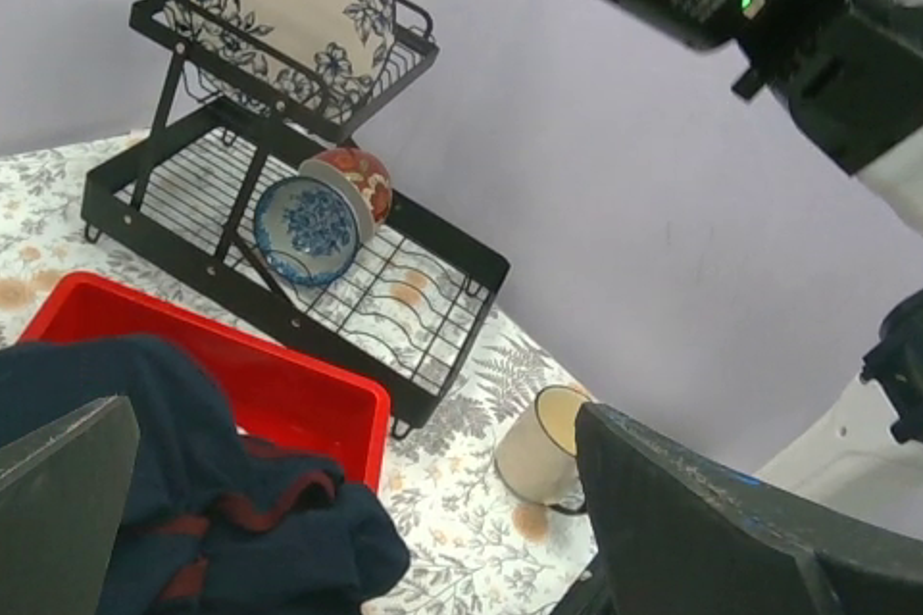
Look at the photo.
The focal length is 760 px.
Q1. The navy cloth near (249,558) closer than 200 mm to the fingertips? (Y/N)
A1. N.

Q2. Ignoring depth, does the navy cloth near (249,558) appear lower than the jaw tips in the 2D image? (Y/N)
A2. Y.

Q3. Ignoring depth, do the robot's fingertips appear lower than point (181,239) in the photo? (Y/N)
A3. Y.

